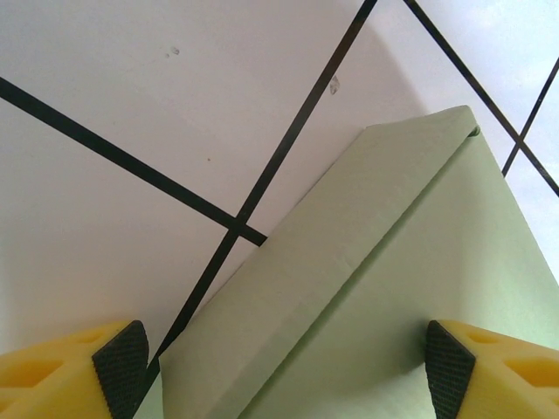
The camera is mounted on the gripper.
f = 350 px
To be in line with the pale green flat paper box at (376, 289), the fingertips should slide 21 millimeters to the right.
